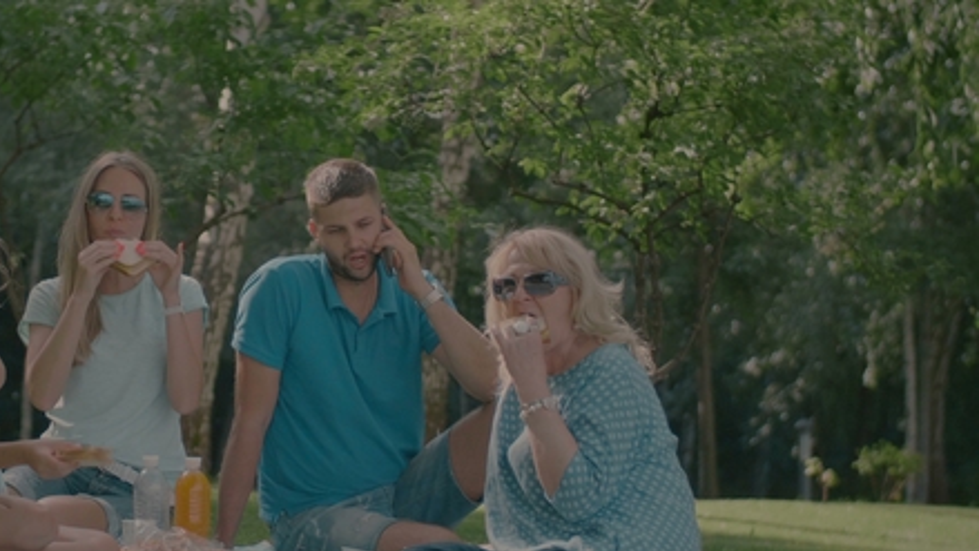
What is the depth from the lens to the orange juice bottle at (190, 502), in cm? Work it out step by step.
Edges: (192, 456), (192, 532)
Physical size parallel to the image plane ≈ 29.7 cm
Apparent size = 532 - 456 = 76 px
Focal length ≈ 1820 px
Depth = focal length · physical size / apparent size = 1820 · 29.7 / 76 = 711.2 cm
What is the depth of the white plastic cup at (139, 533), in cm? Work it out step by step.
Edges: (121, 531), (158, 531)
Physical size parallel to the image plane ≈ 13.4 cm
Apparent size = 158 - 121 = 37 px
Depth = focal length · physical size / apparent size = 1820 · 13.4 / 37 = 659.1 cm
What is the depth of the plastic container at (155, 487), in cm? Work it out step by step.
Edges: (156, 455), (153, 522)
Physical size parallel to the image plane ≈ 25.4 cm
Apparent size = √((156 - 153)² + (522 - 455)²) = 67 px
Depth = focal length · physical size / apparent size = 1820 · 25.4 / 67 = 690.0 cm
